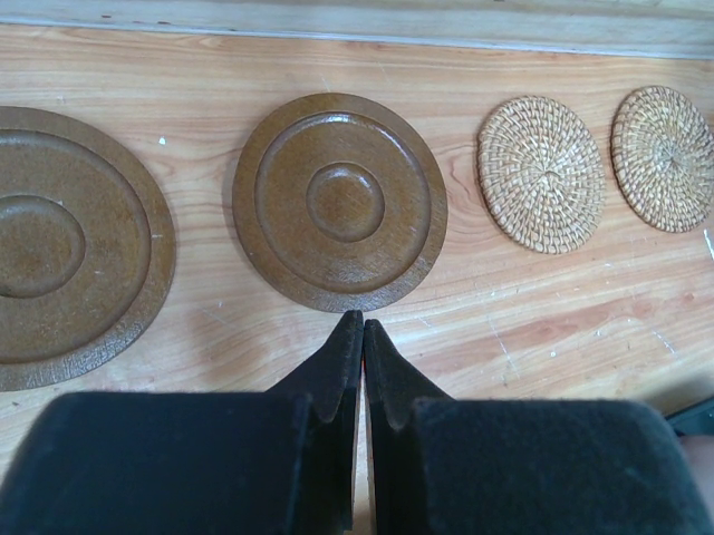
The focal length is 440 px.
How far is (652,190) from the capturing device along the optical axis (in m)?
0.30

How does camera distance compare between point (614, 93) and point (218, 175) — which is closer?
point (218, 175)

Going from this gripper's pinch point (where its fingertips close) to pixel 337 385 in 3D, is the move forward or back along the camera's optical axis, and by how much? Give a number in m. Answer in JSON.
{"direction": "back", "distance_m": 0.065}

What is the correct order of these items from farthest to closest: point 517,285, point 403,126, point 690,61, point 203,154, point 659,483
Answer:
point 690,61 > point 517,285 > point 403,126 > point 203,154 > point 659,483

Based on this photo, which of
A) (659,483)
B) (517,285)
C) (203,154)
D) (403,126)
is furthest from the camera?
(517,285)

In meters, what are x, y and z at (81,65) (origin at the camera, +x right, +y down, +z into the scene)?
(-0.122, -0.089, 0.186)

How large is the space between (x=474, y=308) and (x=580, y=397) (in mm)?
95

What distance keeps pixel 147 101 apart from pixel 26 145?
51 mm

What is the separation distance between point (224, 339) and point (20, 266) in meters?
0.08

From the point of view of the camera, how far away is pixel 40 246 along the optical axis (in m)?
0.17

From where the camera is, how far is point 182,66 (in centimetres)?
20.1

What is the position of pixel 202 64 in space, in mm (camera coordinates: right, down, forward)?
(-76, -98, 204)

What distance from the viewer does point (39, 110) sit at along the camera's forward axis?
17.0 centimetres

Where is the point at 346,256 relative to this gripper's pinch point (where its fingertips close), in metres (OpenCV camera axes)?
(-0.008, -0.026, 0.064)

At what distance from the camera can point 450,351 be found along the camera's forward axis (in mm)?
238

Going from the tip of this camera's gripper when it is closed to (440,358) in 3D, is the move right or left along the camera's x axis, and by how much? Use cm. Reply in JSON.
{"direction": "right", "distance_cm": 4.2}

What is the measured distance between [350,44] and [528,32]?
0.11 meters

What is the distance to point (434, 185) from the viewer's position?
0.23m

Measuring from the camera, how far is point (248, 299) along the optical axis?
0.20m

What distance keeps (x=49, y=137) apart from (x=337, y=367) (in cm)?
16.0

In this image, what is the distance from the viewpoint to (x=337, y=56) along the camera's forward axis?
0.23 meters

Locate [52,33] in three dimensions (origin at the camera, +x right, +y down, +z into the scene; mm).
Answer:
(-132, -101, 183)

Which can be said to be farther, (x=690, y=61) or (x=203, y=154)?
(x=690, y=61)

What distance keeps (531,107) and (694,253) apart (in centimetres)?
17.3

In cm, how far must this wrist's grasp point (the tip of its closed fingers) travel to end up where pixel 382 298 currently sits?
6.8

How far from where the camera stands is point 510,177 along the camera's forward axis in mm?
255

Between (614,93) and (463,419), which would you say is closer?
(463,419)
